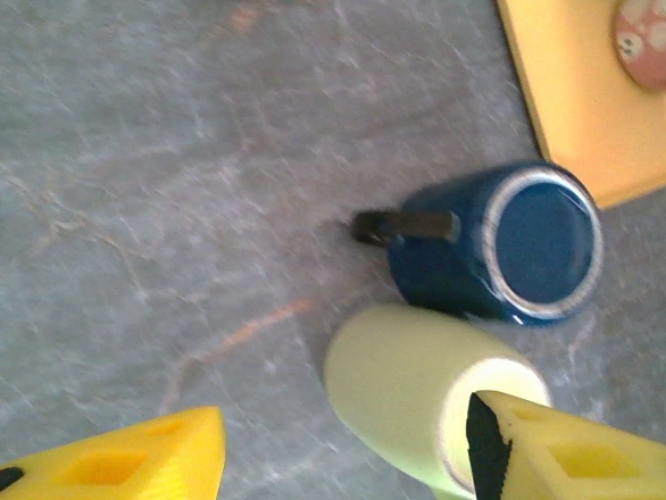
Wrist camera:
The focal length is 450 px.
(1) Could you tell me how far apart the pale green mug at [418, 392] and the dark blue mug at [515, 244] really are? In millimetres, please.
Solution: ~83 millimetres
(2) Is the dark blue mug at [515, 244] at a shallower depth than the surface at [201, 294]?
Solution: yes
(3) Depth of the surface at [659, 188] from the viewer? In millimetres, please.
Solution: ~352 millimetres
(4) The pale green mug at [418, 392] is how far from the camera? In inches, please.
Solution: ~7.0 inches
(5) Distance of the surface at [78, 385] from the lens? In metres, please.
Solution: ~0.223 metres
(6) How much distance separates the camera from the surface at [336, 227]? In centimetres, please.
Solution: ~26.8 centimetres
